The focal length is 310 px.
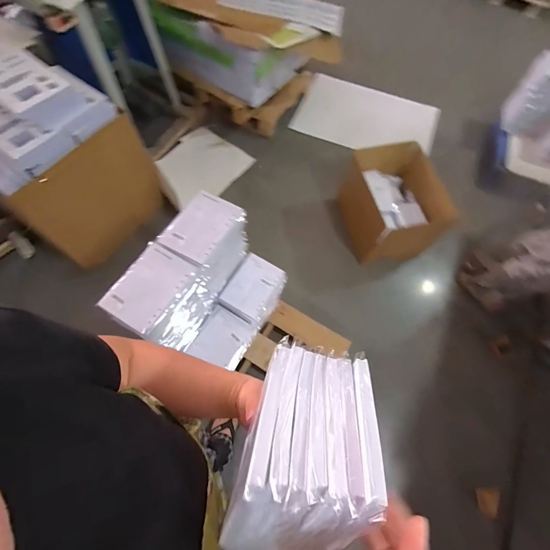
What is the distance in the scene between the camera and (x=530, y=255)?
122.2 cm

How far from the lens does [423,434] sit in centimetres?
164.5

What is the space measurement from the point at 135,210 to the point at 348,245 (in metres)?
1.204

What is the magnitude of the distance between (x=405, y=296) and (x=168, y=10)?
2089 millimetres

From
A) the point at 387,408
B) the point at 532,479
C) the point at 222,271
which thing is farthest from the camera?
the point at 387,408

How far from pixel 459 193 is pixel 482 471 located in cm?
167.9

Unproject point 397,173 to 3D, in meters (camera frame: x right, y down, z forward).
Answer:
(0.727, -0.600, 1.842)

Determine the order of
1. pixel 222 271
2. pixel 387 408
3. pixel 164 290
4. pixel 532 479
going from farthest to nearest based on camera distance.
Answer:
1. pixel 387 408
2. pixel 532 479
3. pixel 222 271
4. pixel 164 290

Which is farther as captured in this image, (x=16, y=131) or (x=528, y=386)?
(x=528, y=386)

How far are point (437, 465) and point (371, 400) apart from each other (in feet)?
5.480

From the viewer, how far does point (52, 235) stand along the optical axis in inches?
60.82

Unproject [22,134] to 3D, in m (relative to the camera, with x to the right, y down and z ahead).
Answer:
(-0.900, -0.501, 1.110)

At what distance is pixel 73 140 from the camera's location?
1171mm

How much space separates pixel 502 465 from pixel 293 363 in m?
1.638

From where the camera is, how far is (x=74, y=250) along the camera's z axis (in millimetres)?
1621

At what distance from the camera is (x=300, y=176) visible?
1.898m

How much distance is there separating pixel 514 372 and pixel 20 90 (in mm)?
2298

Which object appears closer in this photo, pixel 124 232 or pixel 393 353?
pixel 124 232

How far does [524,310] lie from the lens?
4.677 feet

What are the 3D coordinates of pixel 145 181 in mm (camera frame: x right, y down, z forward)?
(-635, -460, 1527)

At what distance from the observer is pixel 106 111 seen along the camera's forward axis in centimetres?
122.2

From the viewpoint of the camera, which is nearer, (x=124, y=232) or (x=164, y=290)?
(x=164, y=290)

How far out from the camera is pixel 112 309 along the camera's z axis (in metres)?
0.771
